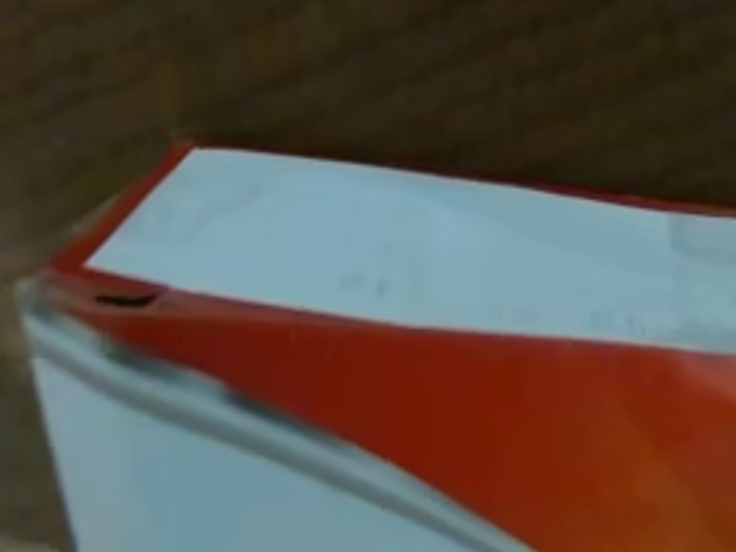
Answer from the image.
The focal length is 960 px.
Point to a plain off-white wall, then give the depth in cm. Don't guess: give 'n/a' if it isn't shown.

n/a

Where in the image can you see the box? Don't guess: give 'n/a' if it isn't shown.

(514, 465)

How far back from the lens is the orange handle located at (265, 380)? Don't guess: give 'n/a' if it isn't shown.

n/a

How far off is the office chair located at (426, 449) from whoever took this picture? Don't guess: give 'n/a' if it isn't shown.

n/a

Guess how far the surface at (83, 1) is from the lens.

around 8.8 centimetres

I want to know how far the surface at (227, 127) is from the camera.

around 9.0 centimetres

